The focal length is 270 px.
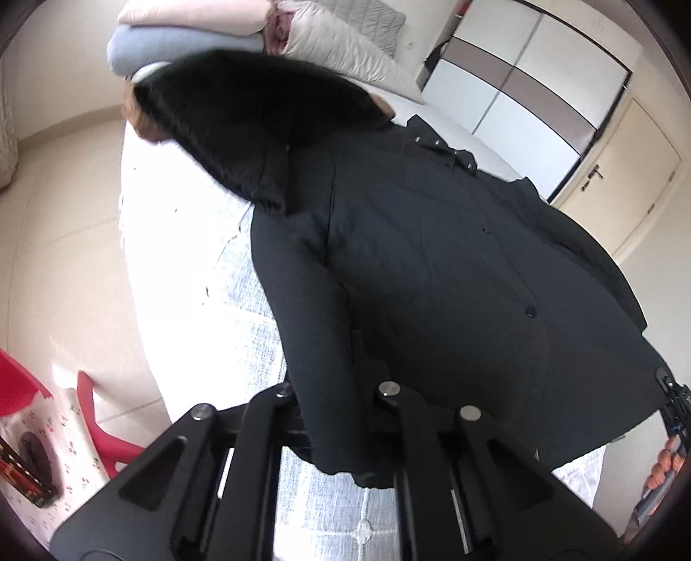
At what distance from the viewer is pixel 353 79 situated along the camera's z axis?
1.052 metres

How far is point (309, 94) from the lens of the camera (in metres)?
0.313

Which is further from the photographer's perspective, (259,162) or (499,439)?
(259,162)

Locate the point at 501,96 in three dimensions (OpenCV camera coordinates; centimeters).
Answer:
(132.3, -142.7, 144.6)

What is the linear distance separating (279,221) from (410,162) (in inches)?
11.31

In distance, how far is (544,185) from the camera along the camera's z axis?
1448 millimetres

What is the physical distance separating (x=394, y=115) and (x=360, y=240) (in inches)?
19.43

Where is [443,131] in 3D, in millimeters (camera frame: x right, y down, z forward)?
(431, -572, 890)

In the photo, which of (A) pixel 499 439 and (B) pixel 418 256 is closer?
(A) pixel 499 439

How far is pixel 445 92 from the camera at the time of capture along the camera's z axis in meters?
1.808

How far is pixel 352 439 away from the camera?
0.227 feet

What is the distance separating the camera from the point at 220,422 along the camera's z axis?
70 millimetres

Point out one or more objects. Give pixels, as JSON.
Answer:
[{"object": "door", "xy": [626, 172]}, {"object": "white quilted bed", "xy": [242, 327]}, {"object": "patterned bag", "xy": [52, 452]}, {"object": "red stool", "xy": [88, 412]}, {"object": "large black coat", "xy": [454, 268]}, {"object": "wardrobe", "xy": [531, 86]}]

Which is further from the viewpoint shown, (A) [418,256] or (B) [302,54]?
(B) [302,54]

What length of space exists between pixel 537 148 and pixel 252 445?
2265mm

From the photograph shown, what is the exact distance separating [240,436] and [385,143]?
0.473 meters

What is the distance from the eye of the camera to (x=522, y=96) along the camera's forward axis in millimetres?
1303

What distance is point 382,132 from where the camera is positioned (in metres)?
0.451
